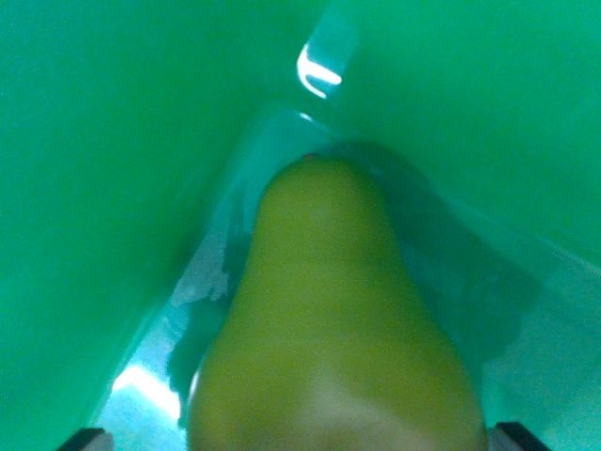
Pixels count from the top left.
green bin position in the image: <113, 169>
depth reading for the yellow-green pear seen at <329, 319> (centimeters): 11
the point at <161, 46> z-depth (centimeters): 11
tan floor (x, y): Tan floor not found.
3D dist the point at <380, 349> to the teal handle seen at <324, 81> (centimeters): Can't see any teal handle.
